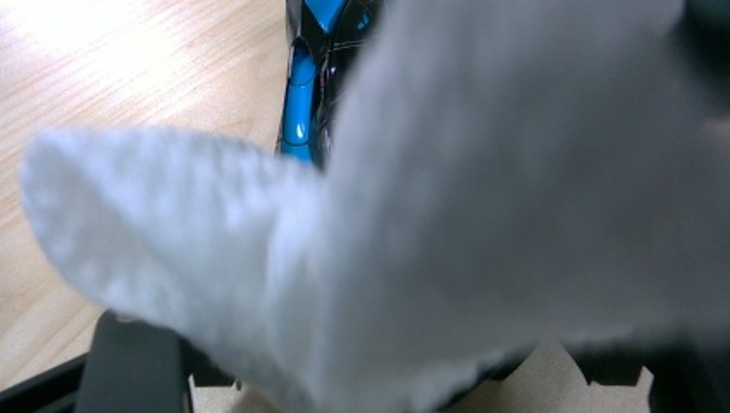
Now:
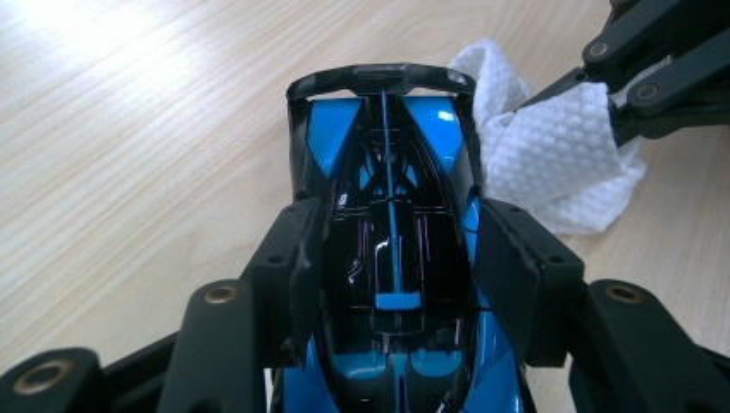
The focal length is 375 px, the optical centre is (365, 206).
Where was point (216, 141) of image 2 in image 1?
[215, 36]
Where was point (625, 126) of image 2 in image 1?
moved
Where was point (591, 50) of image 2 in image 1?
out of view
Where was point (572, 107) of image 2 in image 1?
out of view
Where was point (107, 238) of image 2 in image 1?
[102, 115]
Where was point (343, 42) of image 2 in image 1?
out of view
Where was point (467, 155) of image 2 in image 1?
moved
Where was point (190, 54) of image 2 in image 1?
out of view
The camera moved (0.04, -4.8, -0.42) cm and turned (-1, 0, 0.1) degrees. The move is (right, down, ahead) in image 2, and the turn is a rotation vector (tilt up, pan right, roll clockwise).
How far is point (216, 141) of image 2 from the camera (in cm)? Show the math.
Same point in image 1: (215, 36)
Lens distortion: small
With the camera's turn undone = (215, 36) rotated by (1, 0, -0.1) degrees = (213, 28)
Shift in y = 28 − 141 = -113 px
Pixels from centre = 28 − 206 = -178 px
Depth = (focal length × move down − pixels from centre × move ahead) / shift = (375 × (-4.8) − (-178) × (-0.42)) / (-113) = (-1800 − 74.76) / (-113) = -1874.76 / (-113) = 16.6 cm
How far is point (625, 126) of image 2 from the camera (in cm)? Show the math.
Same point in image 1: it moved, so can't triangulate
Depth ≈ 11.4 cm
